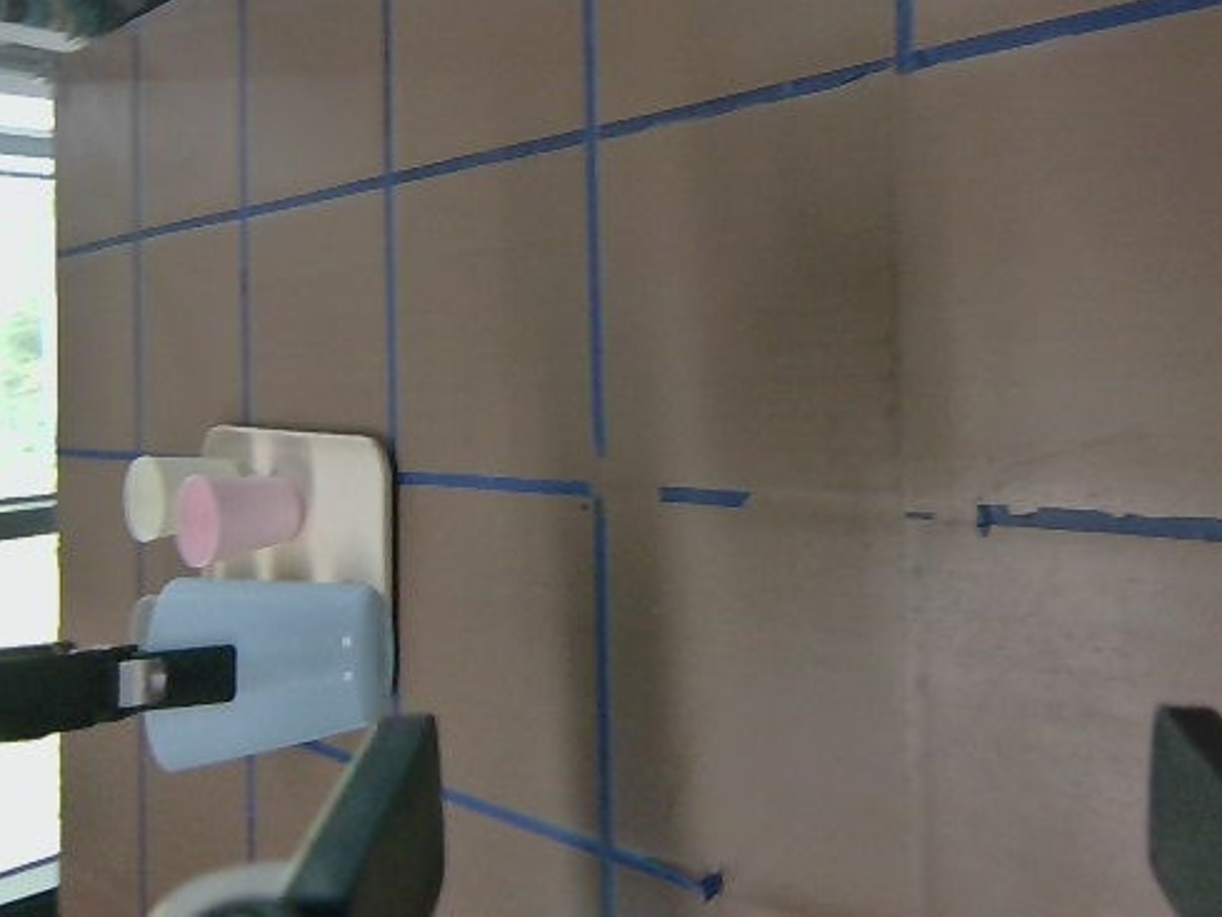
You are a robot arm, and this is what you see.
<question>Along its longest axis, how long is the cup seen at column 228, row 515? (Unit: mm) Just the number.</question>
<answer>103</answer>
<question>Grasp planning: width of the cup seen at column 228, row 515? (Unit: mm) Just the number.</question>
<answer>63</answer>
<question>How far into the scene is the cup seen at column 228, row 515, counting from the camera? (Unit: mm) Just the number.</question>
<answer>958</answer>
